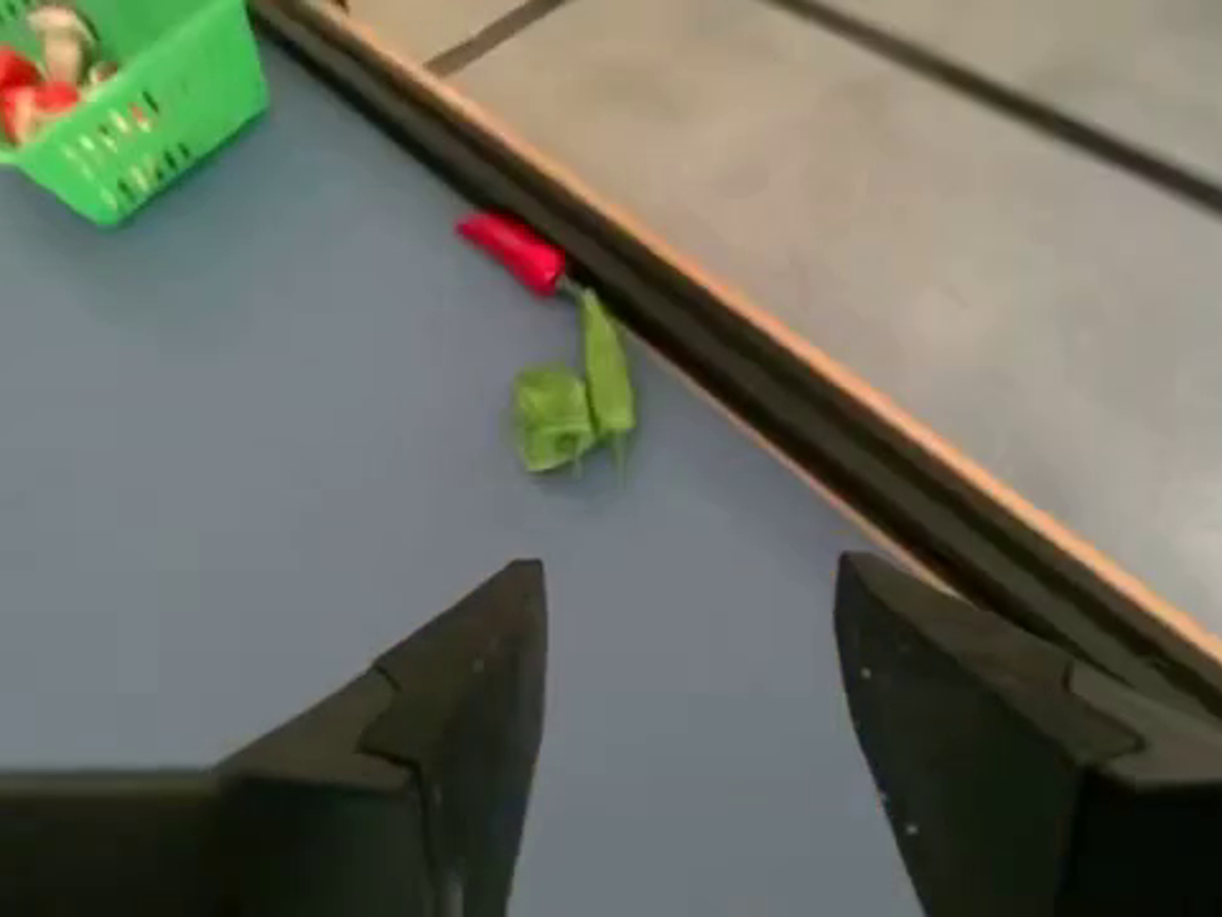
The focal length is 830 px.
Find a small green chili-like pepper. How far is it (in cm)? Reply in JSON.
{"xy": [551, 393], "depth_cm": 25.1}
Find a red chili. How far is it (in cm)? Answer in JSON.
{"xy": [500, 238], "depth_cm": 29.5}
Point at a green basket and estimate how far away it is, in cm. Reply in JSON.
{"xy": [184, 92], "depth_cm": 32.2}
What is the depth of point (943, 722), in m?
0.078
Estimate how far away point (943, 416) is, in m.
1.084
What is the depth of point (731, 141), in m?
1.413
